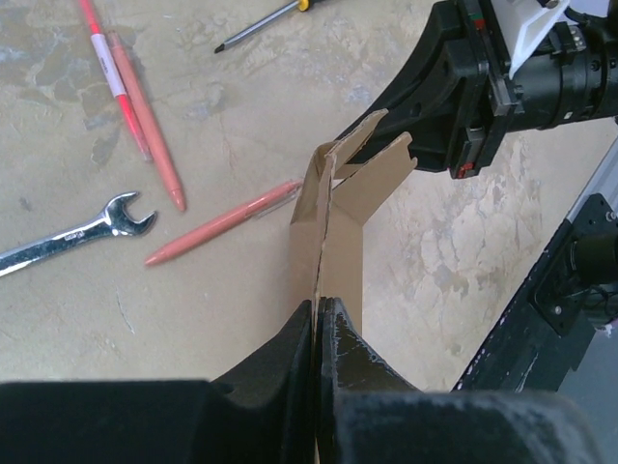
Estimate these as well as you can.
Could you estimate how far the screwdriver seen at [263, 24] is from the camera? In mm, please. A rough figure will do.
It's about 381mm away.
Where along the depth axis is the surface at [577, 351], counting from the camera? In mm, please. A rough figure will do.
It's 473mm away.
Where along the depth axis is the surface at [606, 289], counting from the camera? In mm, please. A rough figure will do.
Roughly 463mm from the viewpoint.
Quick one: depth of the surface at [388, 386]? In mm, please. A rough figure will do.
The camera is 77mm from the surface at [388, 386].
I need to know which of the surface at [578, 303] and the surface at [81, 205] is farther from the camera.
It would be the surface at [578, 303].
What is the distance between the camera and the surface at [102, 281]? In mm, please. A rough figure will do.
About 311mm from the camera.
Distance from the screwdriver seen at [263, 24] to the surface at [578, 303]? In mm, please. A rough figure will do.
Close to 467mm.
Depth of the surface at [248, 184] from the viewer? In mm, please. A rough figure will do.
About 361mm.
